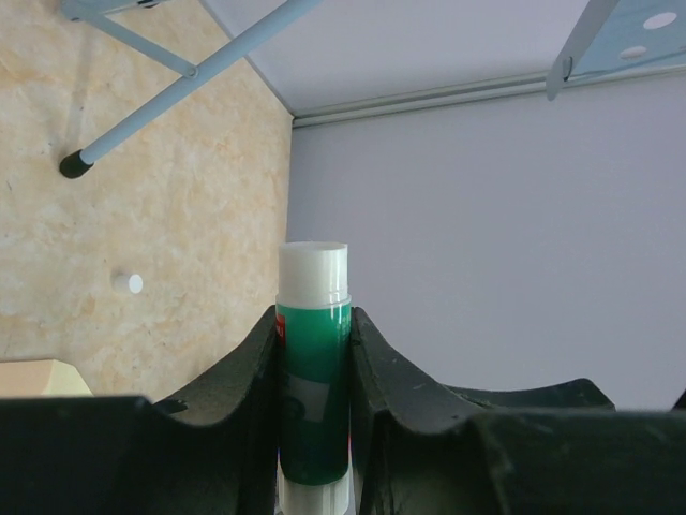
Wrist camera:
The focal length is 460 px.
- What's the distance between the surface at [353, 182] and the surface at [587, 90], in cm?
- About 44.0cm apart.
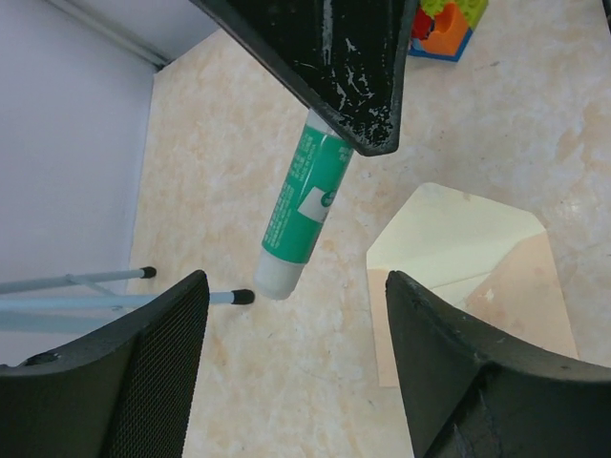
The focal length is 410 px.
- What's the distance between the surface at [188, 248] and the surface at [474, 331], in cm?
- About 56.5cm apart.
